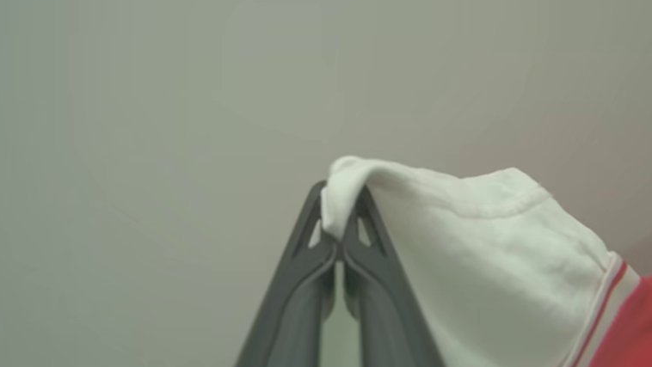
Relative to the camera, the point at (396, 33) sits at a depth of 338 millimetres.
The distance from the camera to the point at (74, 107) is 322 millimetres.
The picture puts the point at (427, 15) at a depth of 338 millimetres.
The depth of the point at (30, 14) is 304 millimetres.
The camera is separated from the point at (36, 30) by 306 millimetres.
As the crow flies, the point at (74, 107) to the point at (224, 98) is 118 millimetres.
